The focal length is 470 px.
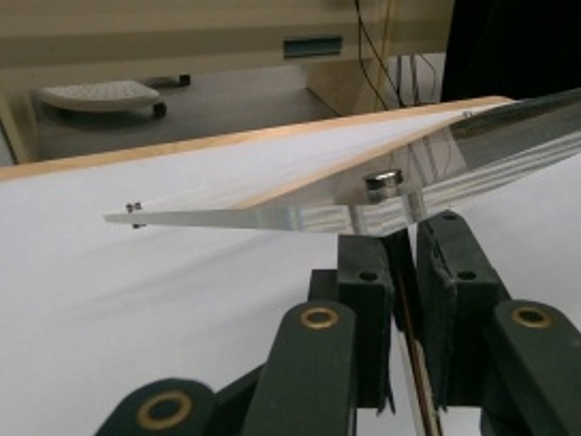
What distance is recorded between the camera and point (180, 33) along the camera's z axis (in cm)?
133.3

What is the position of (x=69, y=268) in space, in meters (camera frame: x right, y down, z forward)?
(-0.145, 0.033, 0.328)

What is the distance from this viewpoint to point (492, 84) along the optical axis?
1325mm

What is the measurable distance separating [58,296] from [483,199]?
336 millimetres

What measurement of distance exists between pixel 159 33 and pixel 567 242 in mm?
1239

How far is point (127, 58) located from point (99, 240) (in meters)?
1.113

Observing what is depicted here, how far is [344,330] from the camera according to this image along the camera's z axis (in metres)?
0.068

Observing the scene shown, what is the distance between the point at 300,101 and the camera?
77.69 inches

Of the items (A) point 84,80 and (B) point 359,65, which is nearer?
(A) point 84,80

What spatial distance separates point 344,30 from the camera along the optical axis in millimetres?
1482

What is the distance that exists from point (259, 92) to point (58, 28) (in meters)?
0.927

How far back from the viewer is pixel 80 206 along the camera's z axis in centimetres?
38.4

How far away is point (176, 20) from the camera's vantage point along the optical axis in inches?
51.60

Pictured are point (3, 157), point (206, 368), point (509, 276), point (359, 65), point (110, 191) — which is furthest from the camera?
point (359, 65)

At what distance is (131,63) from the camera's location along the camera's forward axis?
1.333 m

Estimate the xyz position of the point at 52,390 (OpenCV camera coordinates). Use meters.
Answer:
(-0.121, 0.088, 0.254)

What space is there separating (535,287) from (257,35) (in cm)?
127.5

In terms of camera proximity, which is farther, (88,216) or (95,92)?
(95,92)

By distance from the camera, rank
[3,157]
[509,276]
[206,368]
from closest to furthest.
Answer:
[206,368]
[509,276]
[3,157]

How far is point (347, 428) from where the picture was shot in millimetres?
51

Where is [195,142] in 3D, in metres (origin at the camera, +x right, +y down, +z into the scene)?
(-0.099, -0.081, 0.513)

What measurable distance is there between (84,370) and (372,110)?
1536 mm

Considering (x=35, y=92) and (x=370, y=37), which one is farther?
(x=35, y=92)
